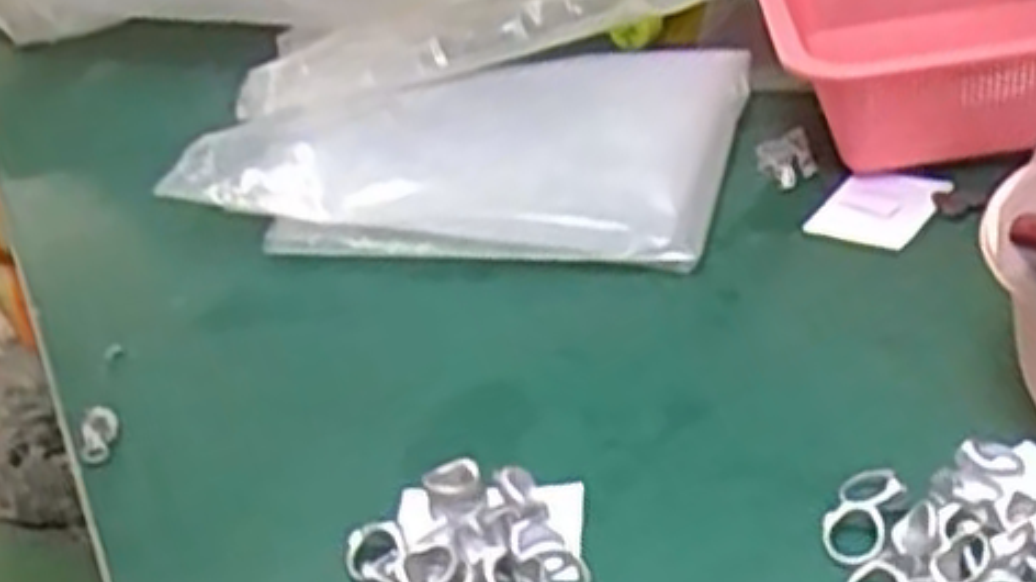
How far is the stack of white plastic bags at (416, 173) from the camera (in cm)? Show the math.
Endpoints: (176, 162), (730, 159)
Real span: about 29.4 cm
Apparent span = sqrt((730 - 176)^2 + (162 - 159)^2) = 554 px
Focal length: about 1450 px
Depth = focal length * real span / apparent span = 1450 * 29.4 / 554 = 76.9 cm
